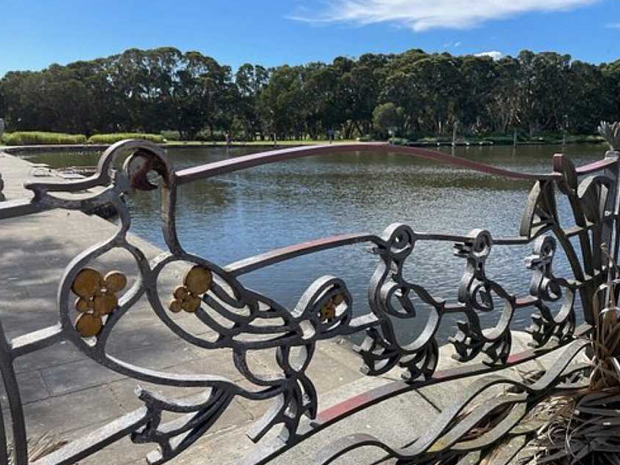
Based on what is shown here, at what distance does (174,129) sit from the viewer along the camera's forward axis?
4603 cm

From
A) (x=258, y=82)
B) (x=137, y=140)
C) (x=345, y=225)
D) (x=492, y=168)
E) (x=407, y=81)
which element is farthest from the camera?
(x=258, y=82)

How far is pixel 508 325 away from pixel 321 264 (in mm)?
5046

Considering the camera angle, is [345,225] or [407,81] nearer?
[345,225]

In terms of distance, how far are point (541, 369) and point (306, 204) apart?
11.0m

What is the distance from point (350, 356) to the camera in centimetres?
286

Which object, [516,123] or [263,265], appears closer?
[263,265]

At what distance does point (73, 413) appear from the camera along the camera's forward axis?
2175 millimetres

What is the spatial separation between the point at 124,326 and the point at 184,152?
3281 centimetres

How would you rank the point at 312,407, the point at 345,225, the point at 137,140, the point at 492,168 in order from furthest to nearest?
the point at 345,225, the point at 492,168, the point at 312,407, the point at 137,140

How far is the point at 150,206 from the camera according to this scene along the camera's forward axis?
11969 mm

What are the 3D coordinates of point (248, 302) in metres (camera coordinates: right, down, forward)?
(-0.12, 0.14, 1.03)

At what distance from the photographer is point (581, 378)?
183cm

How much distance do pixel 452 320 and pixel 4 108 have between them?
45.7 m

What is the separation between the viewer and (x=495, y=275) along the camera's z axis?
634 centimetres

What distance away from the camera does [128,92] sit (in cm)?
4404

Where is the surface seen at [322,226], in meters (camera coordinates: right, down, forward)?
(0.24, -0.11, 10.00)

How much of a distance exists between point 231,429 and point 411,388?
2.98ft

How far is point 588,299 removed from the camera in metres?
1.87

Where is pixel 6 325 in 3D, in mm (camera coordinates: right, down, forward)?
(-1843, 565, 3212)

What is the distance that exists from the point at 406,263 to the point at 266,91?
42281 mm

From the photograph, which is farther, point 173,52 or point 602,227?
point 173,52

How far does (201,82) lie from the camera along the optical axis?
4584cm
